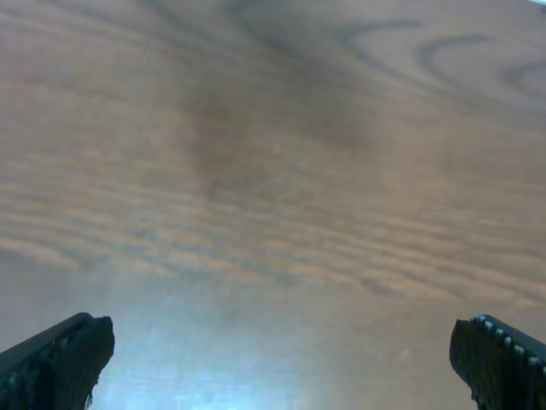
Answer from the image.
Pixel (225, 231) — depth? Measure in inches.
Around 12.9 inches

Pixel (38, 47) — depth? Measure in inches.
Around 12.6 inches

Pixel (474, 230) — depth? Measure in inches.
Around 14.5 inches

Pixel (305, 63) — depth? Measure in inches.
Around 14.2 inches

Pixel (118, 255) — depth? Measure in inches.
Around 12.2 inches

